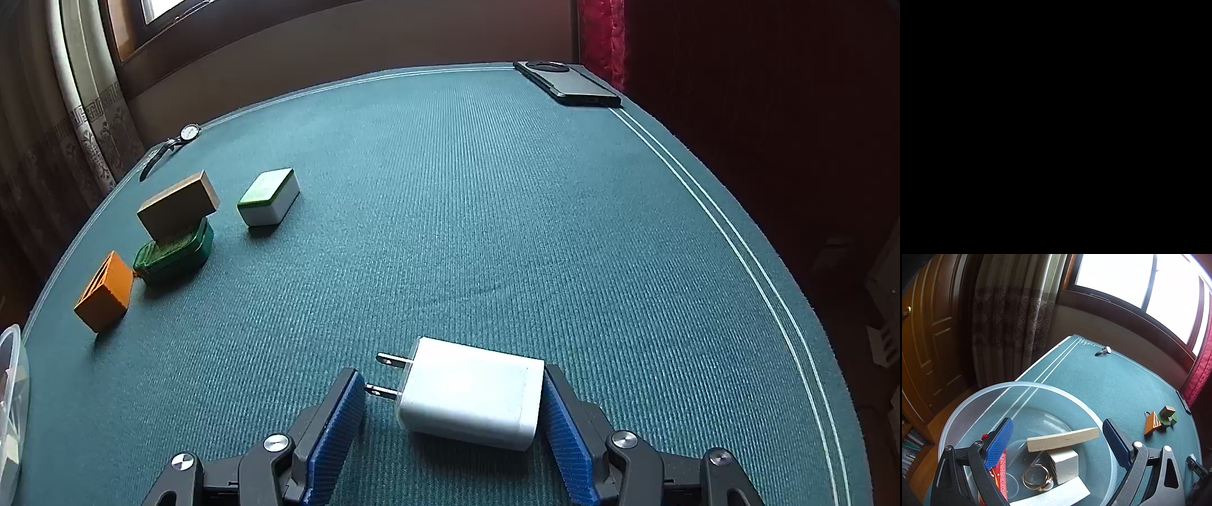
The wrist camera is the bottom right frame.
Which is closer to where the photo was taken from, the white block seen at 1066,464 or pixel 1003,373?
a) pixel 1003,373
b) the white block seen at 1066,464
b) the white block seen at 1066,464
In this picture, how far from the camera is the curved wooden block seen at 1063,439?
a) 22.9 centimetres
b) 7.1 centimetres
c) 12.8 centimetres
c) 12.8 centimetres
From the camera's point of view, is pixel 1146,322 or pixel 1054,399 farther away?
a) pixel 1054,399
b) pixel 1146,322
b) pixel 1146,322
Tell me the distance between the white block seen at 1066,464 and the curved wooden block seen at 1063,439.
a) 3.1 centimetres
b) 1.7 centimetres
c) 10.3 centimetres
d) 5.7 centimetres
a) 3.1 centimetres
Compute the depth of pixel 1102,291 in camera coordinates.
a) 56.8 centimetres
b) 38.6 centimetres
a) 56.8 centimetres
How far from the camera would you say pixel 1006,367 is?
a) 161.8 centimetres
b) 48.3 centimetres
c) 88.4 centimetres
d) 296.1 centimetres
c) 88.4 centimetres
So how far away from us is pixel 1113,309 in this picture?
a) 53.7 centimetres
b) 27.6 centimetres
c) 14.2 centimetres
a) 53.7 centimetres
